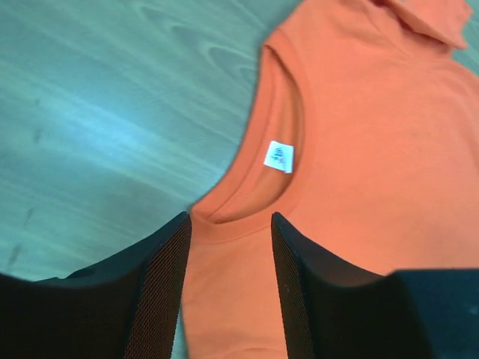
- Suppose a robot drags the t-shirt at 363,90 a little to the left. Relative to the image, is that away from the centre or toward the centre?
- Toward the centre
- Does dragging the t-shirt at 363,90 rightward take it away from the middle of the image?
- Yes
